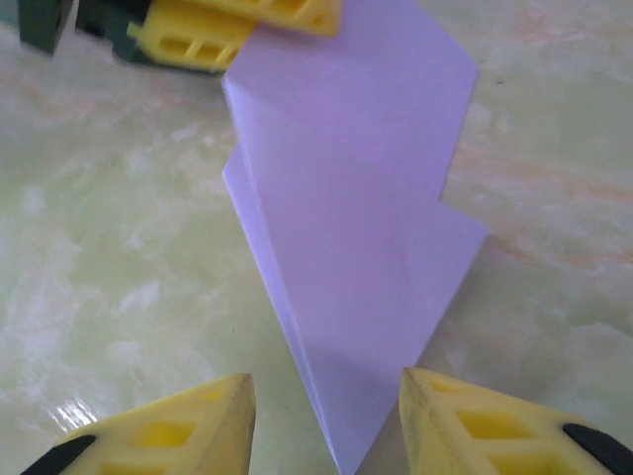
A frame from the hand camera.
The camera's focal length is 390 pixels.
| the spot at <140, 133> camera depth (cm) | 19.8 |
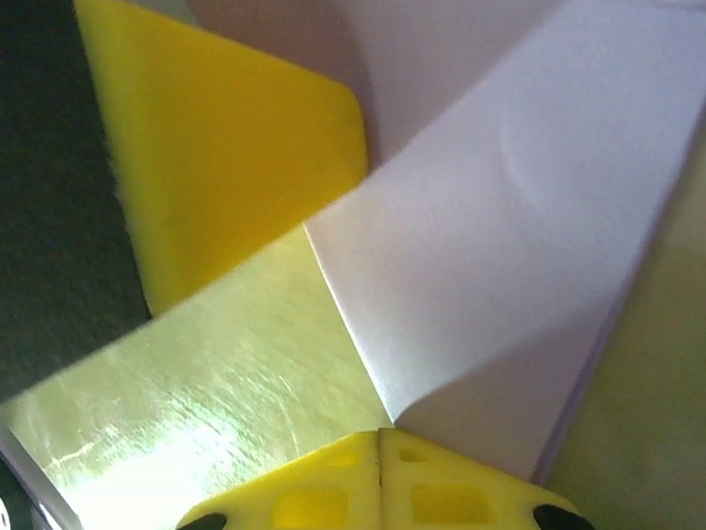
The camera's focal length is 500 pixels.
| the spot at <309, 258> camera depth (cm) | 9.6 |
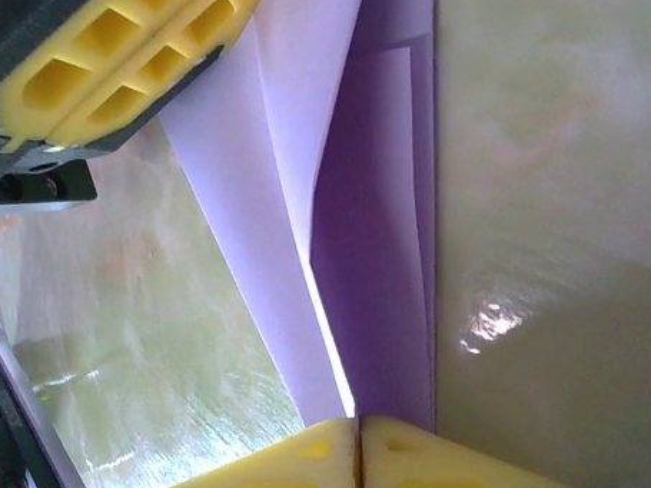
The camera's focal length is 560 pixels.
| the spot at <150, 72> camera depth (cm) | 10.1 |
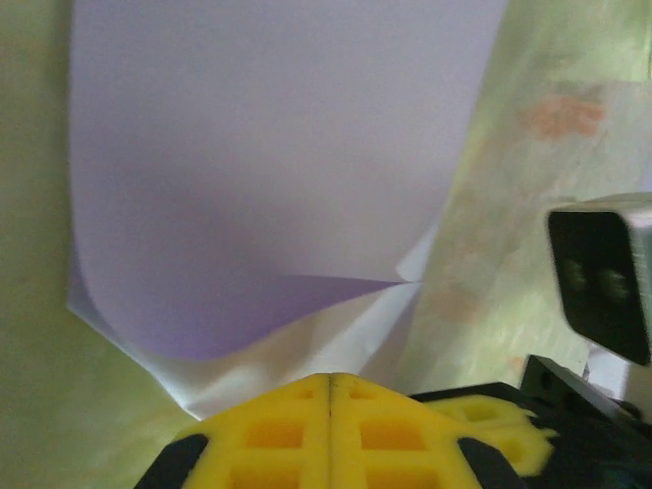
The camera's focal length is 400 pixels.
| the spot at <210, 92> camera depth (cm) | 6.7 |
